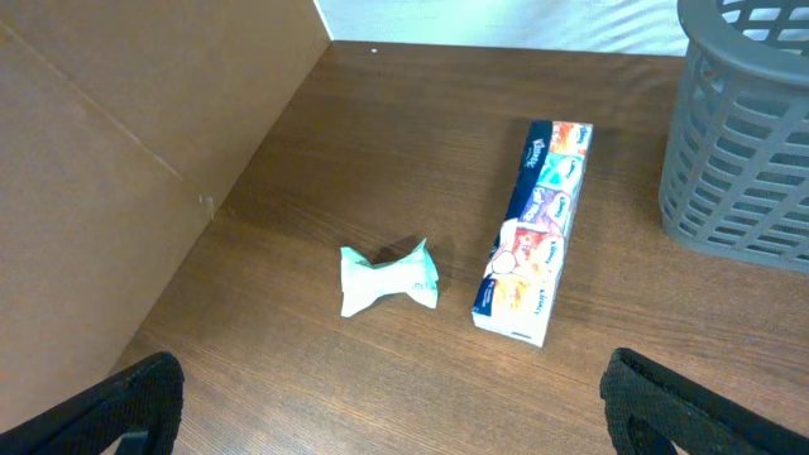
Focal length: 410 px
(1) How far forward, along the gripper's axis, is the colourful long box seen at (x=512, y=307) from the tips of the jaws? Give it in cm.
Solution: 26.0
(2) Distance between end-effector fingertips and the basket seen at (x=735, y=181)? Give it in cm.
Solution: 33.6
(3) Find the left/right offset of the colourful long box seen at (x=512, y=307) relative to the tips of the gripper. Give it in cm.
Solution: right by 10.6
